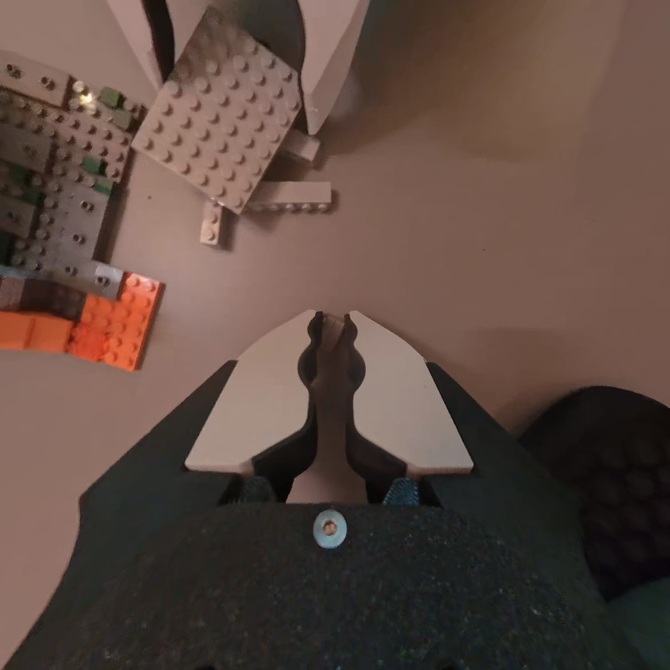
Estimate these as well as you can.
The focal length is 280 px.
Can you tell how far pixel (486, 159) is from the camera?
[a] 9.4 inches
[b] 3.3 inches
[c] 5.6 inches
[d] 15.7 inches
[c]
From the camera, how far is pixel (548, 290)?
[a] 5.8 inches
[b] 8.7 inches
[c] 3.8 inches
[a]
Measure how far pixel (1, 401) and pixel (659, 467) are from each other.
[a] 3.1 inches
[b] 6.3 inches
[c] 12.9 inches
[c]
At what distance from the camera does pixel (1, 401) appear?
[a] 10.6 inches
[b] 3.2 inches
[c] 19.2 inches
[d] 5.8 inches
[d]
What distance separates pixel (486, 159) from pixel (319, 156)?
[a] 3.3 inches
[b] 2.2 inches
[a]
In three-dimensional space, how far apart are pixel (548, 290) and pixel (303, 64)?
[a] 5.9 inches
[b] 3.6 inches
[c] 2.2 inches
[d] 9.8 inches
[a]
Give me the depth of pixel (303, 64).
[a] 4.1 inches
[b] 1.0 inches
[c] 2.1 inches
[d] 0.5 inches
[a]
